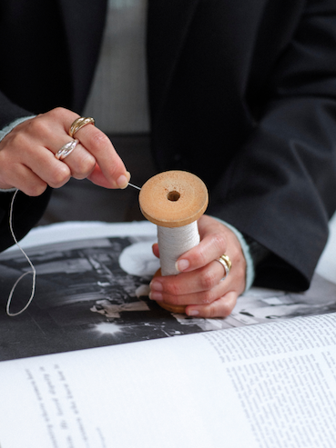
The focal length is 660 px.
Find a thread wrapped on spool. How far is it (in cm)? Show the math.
Position in the image: (174, 216)
Edge pixels: (172, 311), (174, 171)
Apparent size = √((174 − 172)² + (311 − 171)²) = 140 px
True size ≈ 11.6 cm
Distance from the camera = focal length × true size / apparent size = 660 × 11.6 / 140 = 54.7 cm
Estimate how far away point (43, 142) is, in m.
0.520
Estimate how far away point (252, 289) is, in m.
0.680
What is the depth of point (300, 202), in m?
0.708
